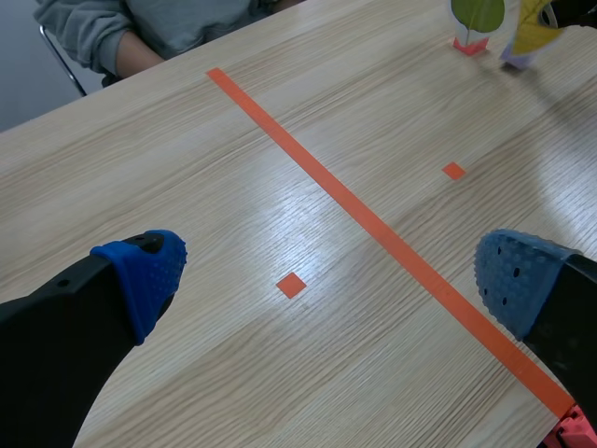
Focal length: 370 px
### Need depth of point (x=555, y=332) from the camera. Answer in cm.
8.3 cm

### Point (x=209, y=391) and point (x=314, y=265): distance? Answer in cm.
13.7 cm

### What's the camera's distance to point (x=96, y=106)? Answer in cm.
46.5 cm

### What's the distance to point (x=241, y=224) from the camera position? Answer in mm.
365 mm

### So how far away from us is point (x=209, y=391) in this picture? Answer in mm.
288 mm

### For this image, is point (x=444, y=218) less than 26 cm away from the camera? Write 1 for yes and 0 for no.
0

